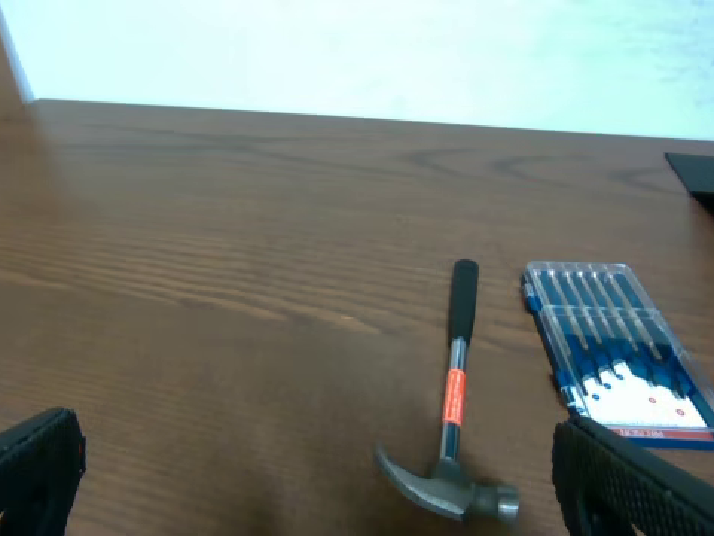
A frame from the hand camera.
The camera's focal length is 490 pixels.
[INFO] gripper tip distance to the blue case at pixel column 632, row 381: 0.244m
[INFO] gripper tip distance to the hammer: 0.144m
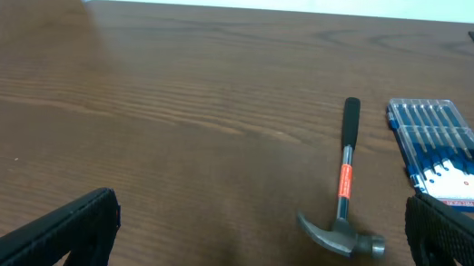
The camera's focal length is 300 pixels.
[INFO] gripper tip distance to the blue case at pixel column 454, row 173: 0.243m
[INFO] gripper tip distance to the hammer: 0.144m
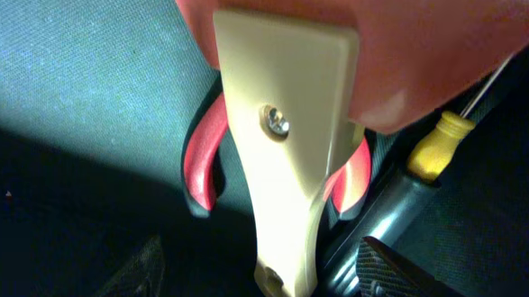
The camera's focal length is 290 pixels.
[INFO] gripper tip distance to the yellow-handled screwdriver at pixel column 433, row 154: 0.072m
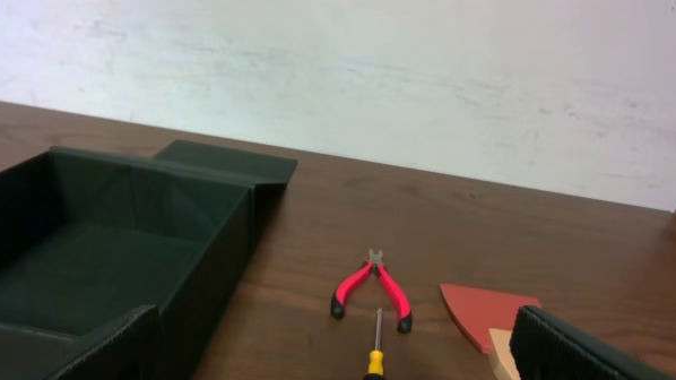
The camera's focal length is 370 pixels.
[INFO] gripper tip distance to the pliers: 0.286m
